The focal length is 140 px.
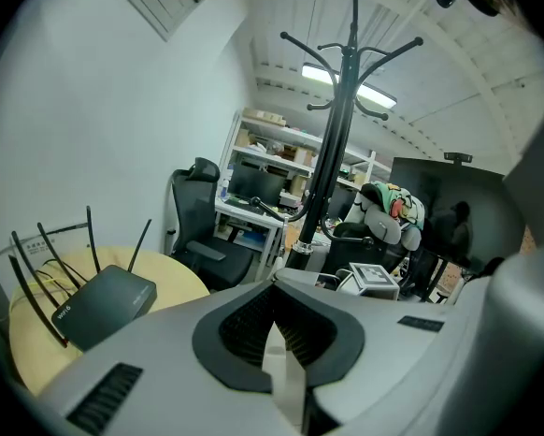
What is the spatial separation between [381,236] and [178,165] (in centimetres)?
124.4

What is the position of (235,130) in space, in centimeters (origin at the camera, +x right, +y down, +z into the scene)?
(-51.9, -120.6, 171.9)

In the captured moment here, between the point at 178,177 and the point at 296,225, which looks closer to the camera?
the point at 178,177

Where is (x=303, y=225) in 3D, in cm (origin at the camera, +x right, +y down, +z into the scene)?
(7.5, 1.9, 33.2)

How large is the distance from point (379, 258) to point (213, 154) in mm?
1828

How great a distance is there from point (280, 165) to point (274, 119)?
28.13 inches

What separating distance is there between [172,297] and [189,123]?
1.014 meters

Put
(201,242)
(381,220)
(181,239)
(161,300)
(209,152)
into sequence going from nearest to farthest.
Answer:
(161,300), (381,220), (181,239), (201,242), (209,152)

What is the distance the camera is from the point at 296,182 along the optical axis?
194.3cm

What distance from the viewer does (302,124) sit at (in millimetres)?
2557

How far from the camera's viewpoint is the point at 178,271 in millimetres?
463

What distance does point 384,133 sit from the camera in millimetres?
2158

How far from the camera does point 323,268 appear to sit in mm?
822

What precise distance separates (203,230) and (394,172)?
1.826 meters

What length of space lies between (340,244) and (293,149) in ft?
6.570

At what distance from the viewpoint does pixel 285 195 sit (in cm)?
190.3

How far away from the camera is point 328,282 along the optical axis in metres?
0.206

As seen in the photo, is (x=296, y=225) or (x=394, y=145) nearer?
(x=296, y=225)

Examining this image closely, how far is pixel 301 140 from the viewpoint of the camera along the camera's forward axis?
6.321 ft

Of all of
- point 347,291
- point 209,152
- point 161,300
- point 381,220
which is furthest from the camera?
point 209,152

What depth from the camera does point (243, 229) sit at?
1.308m

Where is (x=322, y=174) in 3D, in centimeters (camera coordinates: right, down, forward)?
(11.3, -9.6, 29.3)

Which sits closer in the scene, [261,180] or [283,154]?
[261,180]
